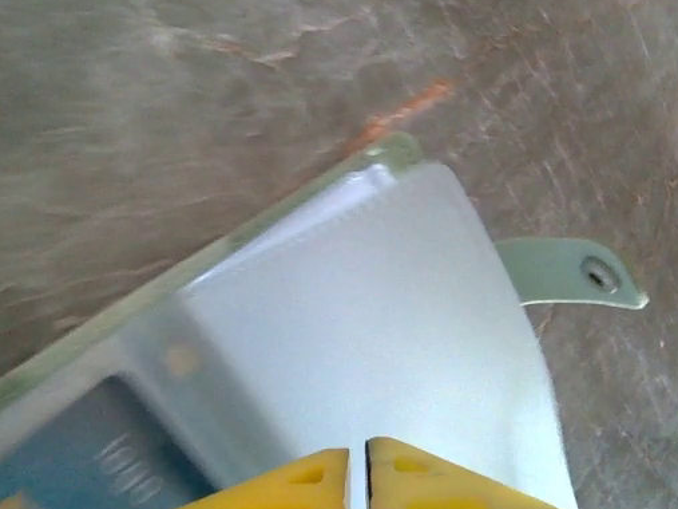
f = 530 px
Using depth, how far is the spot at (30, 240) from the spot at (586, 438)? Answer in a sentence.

The estimated distance from the spot at (586, 438) to the spot at (30, 240) is 17.8 centimetres.

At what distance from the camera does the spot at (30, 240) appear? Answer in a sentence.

The spot at (30, 240) lies at roughly 9.3 centimetres from the camera.

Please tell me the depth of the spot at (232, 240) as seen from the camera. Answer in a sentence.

The camera's distance to the spot at (232, 240) comes out to 11.5 centimetres.

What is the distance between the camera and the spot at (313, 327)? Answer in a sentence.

The distance from the camera to the spot at (313, 327) is 11.7 centimetres.

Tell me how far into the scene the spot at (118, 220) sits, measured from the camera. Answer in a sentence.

The spot at (118, 220) lies at roughly 10.2 centimetres from the camera.

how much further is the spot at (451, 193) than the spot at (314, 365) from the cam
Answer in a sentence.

Taking the spot at (314, 365) as the reference, the spot at (451, 193) is farther away by 4.0 centimetres.

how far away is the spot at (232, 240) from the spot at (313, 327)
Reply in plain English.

Straight-line distance, the spot at (313, 327) to the spot at (232, 240): 2.6 centimetres.

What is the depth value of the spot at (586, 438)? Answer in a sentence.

From the look of it, the spot at (586, 438) is 17.9 centimetres from the camera.

